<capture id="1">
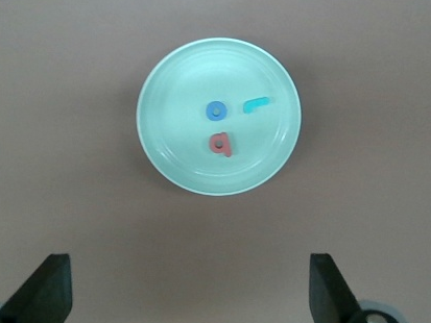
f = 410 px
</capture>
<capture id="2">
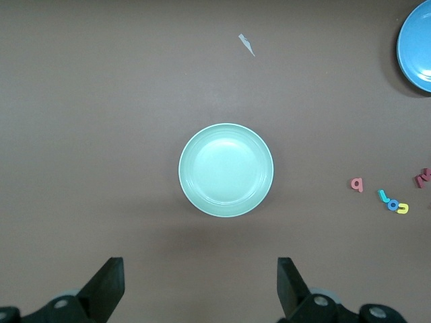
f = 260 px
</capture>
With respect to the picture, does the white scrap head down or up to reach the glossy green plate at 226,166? Down.
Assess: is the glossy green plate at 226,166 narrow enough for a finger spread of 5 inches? No.
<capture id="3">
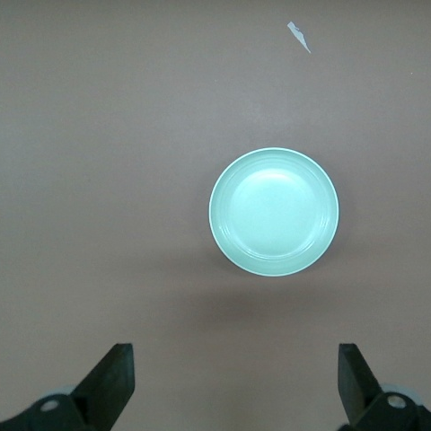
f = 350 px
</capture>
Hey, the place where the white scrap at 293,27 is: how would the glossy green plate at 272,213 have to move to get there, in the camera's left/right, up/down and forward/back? 1.2 inches right / 11.0 inches up / 1.1 inches back.
